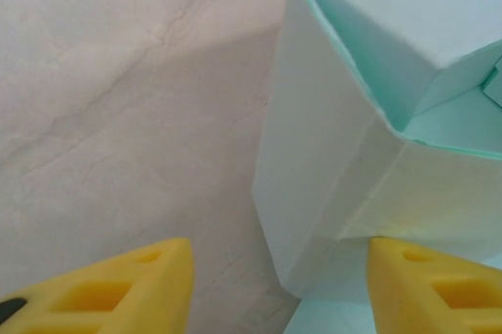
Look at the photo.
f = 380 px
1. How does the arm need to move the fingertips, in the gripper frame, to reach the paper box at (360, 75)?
right: 1.5 centimetres, up: 4.8 centimetres and back: 0.2 centimetres
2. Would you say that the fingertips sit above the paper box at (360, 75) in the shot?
no
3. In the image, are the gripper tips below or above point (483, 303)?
above
